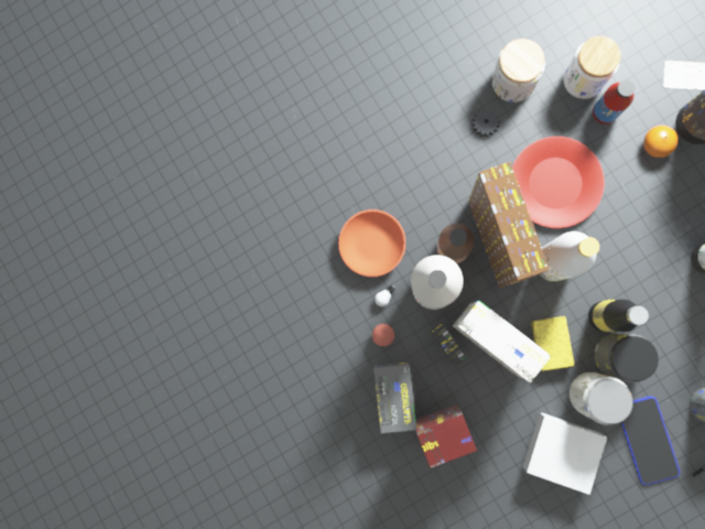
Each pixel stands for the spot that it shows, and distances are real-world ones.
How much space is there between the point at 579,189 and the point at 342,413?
0.662 m

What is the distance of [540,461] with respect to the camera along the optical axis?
4.405 ft

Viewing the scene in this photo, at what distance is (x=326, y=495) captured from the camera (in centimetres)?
143.2

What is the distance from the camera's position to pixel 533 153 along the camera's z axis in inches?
56.47

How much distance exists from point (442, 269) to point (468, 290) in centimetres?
28.8

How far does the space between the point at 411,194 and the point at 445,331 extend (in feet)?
0.974

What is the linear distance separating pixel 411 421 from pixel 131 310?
2.076ft

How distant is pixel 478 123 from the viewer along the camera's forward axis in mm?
1447

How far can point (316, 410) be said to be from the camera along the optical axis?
1.447m

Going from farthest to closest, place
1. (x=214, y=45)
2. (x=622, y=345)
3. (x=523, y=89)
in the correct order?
1. (x=214, y=45)
2. (x=523, y=89)
3. (x=622, y=345)

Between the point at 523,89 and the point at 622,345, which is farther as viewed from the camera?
the point at 523,89

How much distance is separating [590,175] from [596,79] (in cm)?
19.2

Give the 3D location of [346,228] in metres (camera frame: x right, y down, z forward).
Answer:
(-0.012, -0.073, 1.446)

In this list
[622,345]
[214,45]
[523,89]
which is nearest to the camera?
[622,345]

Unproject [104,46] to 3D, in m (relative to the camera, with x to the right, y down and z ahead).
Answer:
(-0.545, -0.477, 1.555)

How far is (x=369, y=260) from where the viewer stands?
145.8 centimetres

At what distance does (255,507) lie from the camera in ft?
4.737

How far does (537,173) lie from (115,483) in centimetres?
108.0

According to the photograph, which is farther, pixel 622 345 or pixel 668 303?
pixel 668 303

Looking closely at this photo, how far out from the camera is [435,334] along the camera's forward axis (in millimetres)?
1362

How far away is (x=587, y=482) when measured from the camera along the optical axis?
133.2 cm

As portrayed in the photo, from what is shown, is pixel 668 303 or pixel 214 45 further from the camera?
pixel 214 45

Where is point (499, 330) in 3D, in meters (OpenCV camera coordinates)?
(0.250, 0.112, 1.206)
